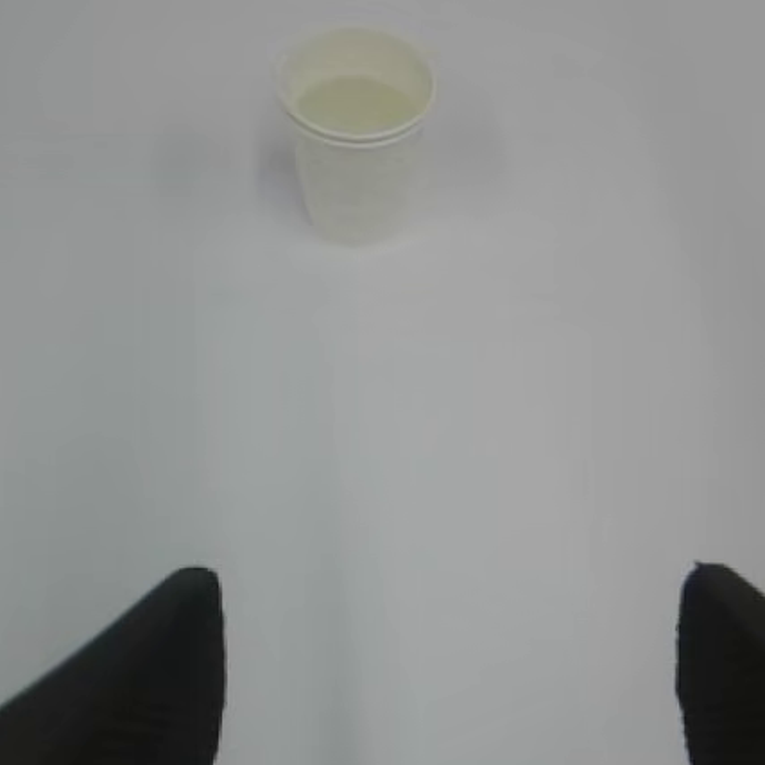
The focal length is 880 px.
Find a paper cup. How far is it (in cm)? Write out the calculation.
Pixel: (355, 88)
Edges: (296, 149), (422, 120)
Span in pixels = sqrt((422 - 296)**2 + (149 - 120)**2) = 129 px
Actual span ~ 6.1 cm
Distance from the camera = focal length * actual span / span in pixels = 880 * 6.1 / 129 = 41.6 cm
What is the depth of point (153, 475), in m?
0.39
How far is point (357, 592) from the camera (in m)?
0.37
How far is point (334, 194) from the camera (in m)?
0.42
